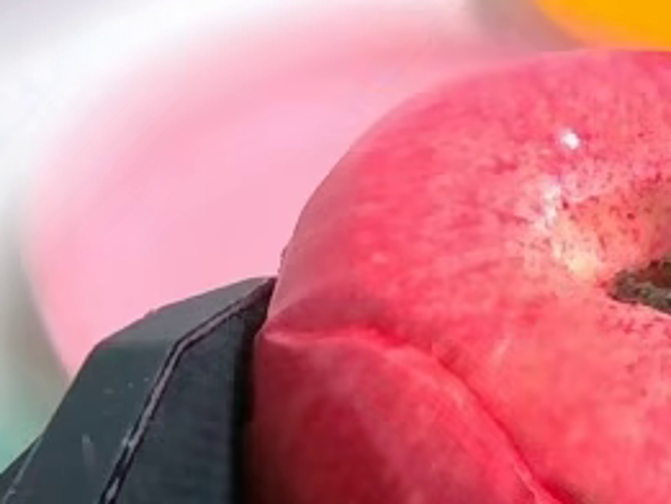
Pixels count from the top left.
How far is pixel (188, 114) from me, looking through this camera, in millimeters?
317 millimeters

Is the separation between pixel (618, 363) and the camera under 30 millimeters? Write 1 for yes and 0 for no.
0

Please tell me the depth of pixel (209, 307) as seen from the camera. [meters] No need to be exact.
0.09 meters

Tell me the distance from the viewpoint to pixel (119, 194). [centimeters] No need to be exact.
29 centimeters

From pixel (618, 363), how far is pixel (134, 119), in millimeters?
288 millimeters

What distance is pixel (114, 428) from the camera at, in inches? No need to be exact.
3 inches

